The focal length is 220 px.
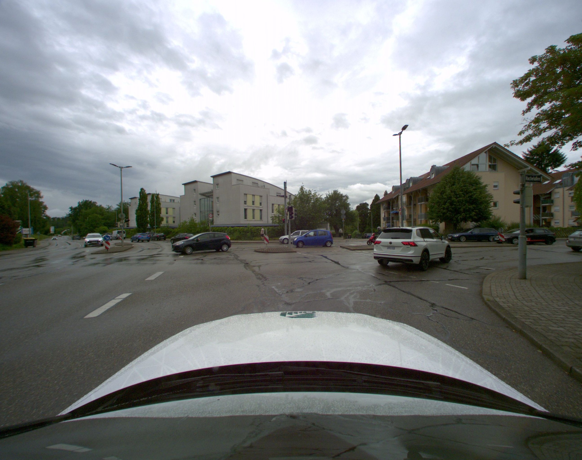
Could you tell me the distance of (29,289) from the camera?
20.7ft

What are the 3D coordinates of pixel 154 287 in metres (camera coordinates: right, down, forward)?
(-3.98, 1.64, 6.16)

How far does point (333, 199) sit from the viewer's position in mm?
51217

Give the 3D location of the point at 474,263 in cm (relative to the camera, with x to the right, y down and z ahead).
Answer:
(796, 153, 967)

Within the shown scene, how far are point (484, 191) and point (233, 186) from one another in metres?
38.0

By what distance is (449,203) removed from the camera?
26.7 meters

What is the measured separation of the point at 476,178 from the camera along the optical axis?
27.1 metres

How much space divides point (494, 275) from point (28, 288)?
46.5 ft

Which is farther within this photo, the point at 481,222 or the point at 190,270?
the point at 481,222

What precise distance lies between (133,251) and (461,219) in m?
37.8

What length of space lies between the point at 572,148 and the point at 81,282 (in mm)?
19385

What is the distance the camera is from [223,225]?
42440mm

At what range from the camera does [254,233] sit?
30698 millimetres

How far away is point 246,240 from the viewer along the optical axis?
30686 millimetres

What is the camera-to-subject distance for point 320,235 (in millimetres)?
18295

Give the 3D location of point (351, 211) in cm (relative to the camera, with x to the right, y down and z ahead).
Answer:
(1351, -411, 5193)

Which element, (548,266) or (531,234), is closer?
(548,266)

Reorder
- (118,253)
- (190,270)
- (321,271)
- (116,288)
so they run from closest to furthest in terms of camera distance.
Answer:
(116,288) < (321,271) < (190,270) < (118,253)

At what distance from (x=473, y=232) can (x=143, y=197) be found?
69.7m

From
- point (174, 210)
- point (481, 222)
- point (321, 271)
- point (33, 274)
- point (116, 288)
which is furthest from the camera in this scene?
point (174, 210)

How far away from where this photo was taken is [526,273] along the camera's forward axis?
7.06m

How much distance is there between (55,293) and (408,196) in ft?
161

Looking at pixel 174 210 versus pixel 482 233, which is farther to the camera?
pixel 174 210
